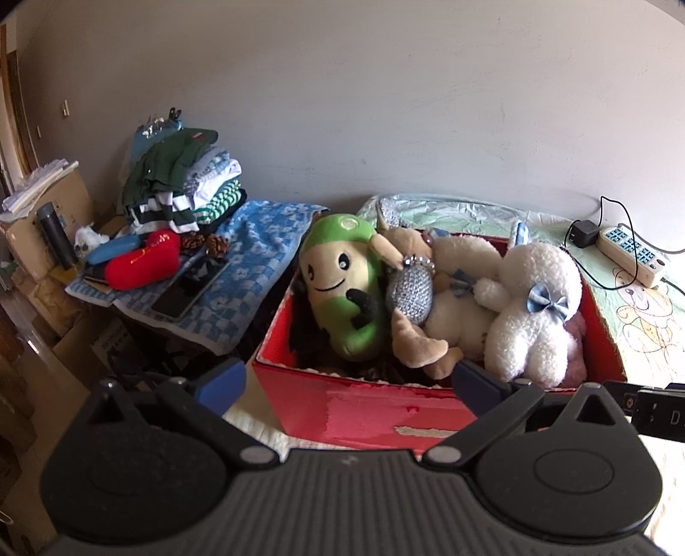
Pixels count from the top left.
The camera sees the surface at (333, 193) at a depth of 771 mm.
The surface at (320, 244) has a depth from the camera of 270 mm.
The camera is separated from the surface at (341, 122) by 649 mm.
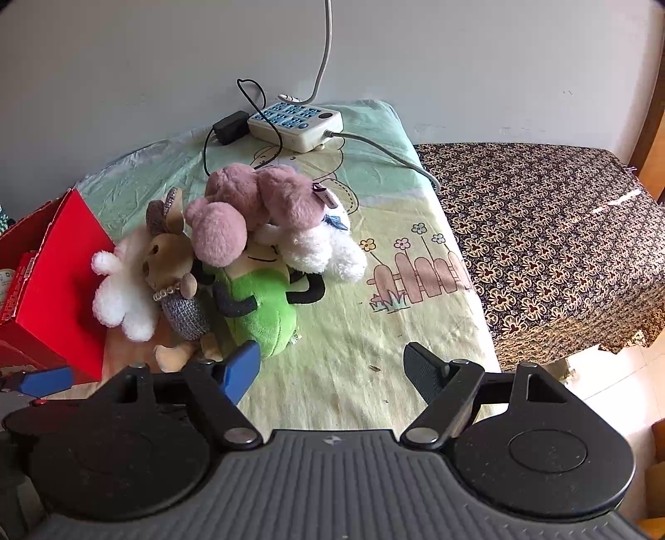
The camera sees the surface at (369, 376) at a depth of 239 mm.
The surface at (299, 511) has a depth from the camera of 37 mm.
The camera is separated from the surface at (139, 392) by 66 mm.
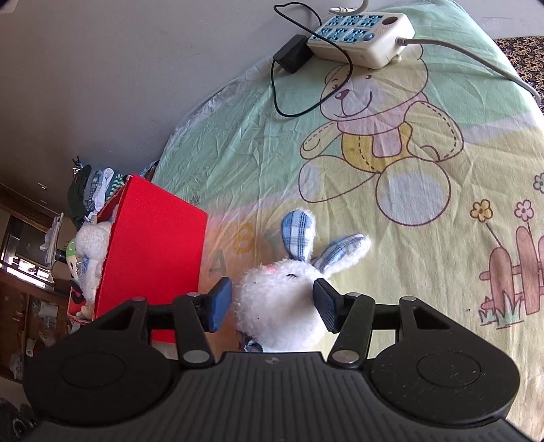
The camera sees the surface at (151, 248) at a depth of 281 mm.
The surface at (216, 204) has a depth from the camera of 361 mm.
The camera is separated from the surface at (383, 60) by 237 mm.
